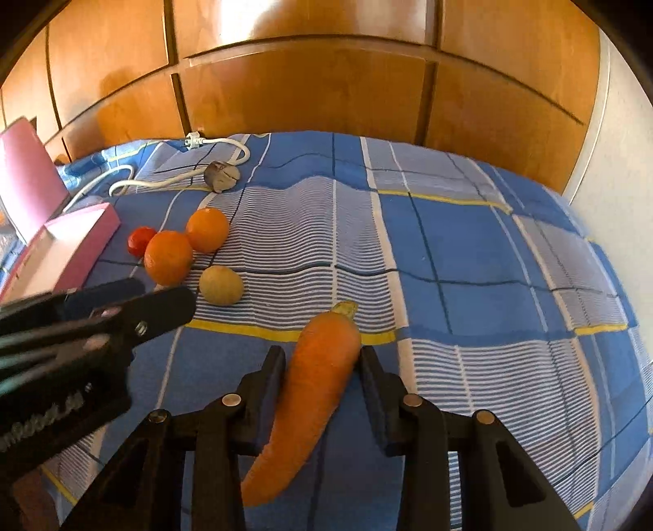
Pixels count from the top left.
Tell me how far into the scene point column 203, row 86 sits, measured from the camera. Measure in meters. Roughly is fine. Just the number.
0.27

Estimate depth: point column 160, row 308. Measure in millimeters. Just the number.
83

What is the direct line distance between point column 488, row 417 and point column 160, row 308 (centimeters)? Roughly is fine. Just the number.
12

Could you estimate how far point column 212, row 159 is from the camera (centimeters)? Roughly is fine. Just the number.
27

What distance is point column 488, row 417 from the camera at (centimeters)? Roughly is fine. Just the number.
6

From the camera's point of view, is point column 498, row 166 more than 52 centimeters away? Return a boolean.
False

